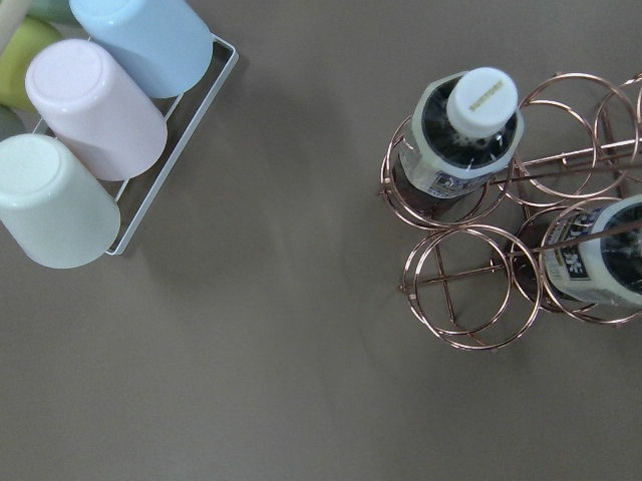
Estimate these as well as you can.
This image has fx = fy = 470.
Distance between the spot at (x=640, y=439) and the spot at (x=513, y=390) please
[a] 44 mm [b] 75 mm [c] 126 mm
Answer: c
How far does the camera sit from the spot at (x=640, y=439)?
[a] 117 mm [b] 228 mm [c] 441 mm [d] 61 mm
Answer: c
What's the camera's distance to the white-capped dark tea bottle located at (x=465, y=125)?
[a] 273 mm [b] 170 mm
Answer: a
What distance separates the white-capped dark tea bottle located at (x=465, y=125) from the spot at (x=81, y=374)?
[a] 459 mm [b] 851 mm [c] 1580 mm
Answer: a
